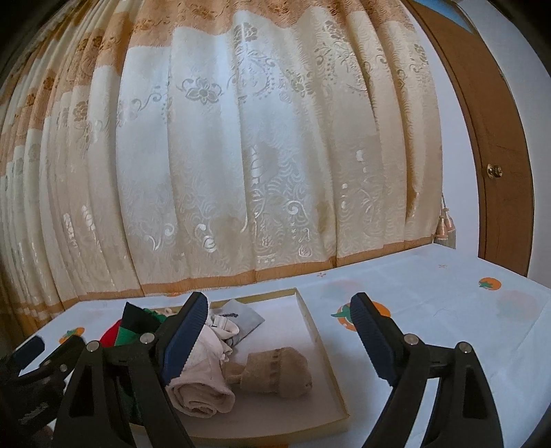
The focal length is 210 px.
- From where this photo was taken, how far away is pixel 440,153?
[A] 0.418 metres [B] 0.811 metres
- A
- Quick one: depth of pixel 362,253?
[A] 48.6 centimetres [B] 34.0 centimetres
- A
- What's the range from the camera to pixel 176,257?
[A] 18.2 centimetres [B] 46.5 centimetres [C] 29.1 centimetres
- B
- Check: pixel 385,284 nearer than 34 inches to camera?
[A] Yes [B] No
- A
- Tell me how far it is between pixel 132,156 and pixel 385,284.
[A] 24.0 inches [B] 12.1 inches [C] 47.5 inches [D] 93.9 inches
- A
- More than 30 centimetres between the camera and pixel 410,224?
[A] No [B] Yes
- B
